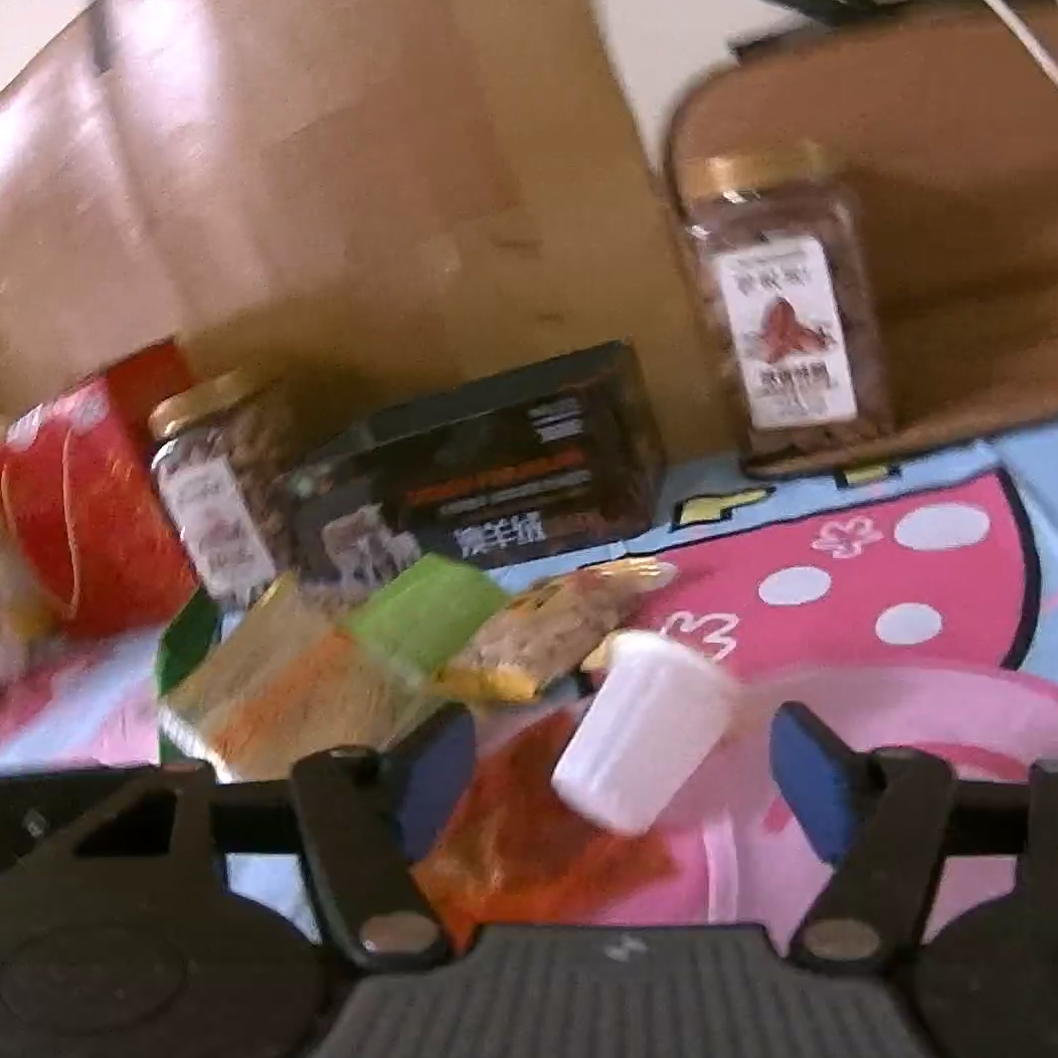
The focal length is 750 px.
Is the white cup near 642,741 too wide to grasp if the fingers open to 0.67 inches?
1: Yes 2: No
1
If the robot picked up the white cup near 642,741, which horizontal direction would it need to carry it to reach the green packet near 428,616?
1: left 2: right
1
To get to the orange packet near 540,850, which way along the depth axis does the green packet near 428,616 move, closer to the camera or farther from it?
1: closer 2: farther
1
